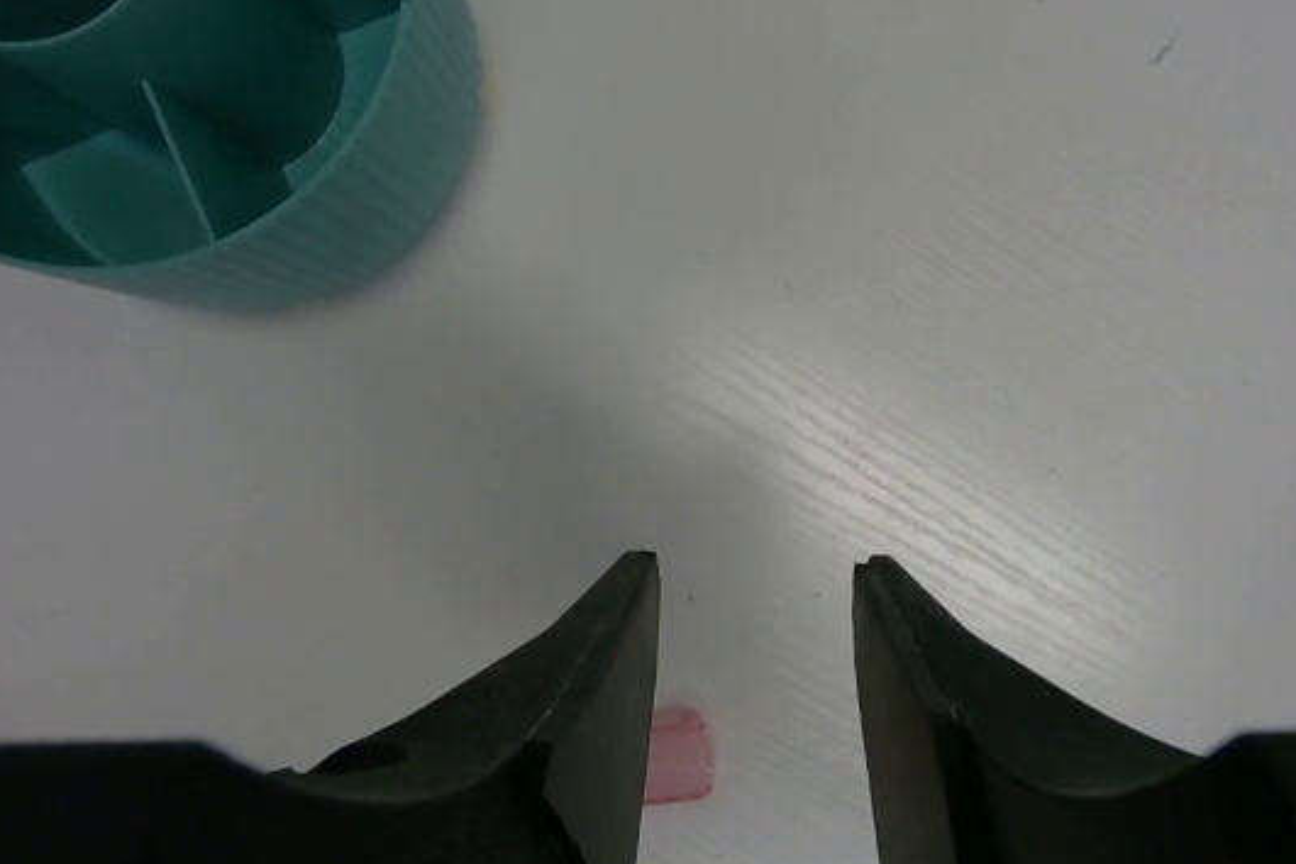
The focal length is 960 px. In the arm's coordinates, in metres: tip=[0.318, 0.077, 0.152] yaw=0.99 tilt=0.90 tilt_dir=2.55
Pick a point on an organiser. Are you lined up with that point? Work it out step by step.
Organiser: pixel (218, 84)
Spot straight below the gripper: (750, 526)
Gap right in the picture ~ -0.133 m
Gap up in the picture ~ 0.114 m
Picture right, in the arm's axes = (cos(yaw), sin(yaw)) = (cos(0.99), sin(0.99)) = (0.549, 0.836)
Picture up, in the arm's axes = (-sin(yaw), cos(yaw)) = (-0.836, 0.549)
Move = gap right * picture right + gap up * picture up = -0.133 * (0.549, 0.836) + 0.114 * (-0.836, 0.549) = (-0.168, -0.049) m
New position = tip + move = (0.318, 0.077) + (-0.168, -0.049) = (0.150, 0.028) m
Distance to move = sqrt((-0.168)**2 + (-0.049)**2) = 0.175 m
Lined up (within 0.02 m)? 0.175 >= 0.02, so no
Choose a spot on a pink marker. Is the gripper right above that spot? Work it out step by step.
Pink marker: pixel (682, 755)
Spot straight below the gripper: (750, 526)
Gap right in the picture ~ -0.022 m
Gap up in the picture ~ -0.073 m
Picture right, in the arm's axes = (cos(yaw), sin(yaw)) = (cos(0.99), sin(0.99)) = (0.549, 0.836)
Picture up, in the arm's axes = (-sin(yaw), cos(yaw)) = (-0.836, 0.549)
Move = gap right * picture right + gap up * picture up = -0.022 * (0.549, 0.836) + (-0.073) * (-0.836, 0.549) = (0.049, -0.058) m
New position = tip + move = (0.318, 0.077) + (0.049, -0.058) = (0.367, 0.019) m
Distance to move = sqrt(0.049**2 + (-0.058)**2) = 0.076 m
Lined up (within 0.02 m)? 0.076 >= 0.02, so no
